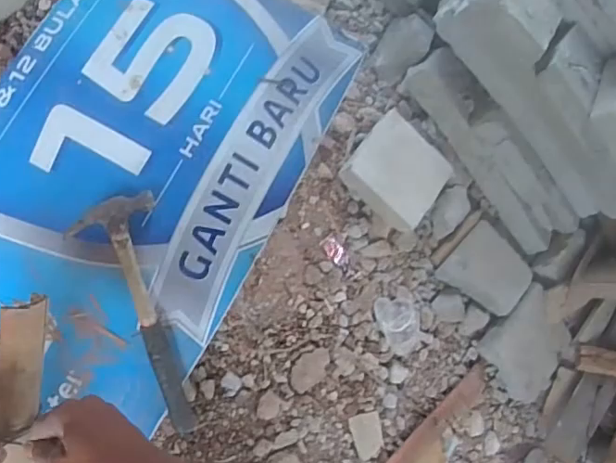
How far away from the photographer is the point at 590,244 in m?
1.44

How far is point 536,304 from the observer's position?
53.38 inches

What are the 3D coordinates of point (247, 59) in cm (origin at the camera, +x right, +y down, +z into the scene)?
(-6.9, -22.8, 73.4)

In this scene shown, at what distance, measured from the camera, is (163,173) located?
666 millimetres

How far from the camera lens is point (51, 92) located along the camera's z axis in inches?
25.48

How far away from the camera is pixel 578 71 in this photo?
1100 mm

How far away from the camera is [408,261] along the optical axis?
1351 millimetres

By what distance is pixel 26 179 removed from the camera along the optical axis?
0.62 metres

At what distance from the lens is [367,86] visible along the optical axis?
1.37 metres

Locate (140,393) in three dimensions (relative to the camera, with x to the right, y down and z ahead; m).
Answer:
(-0.189, 0.187, 0.615)

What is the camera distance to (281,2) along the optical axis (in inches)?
30.62

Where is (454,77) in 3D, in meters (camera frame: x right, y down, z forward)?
(0.375, -0.374, 1.335)
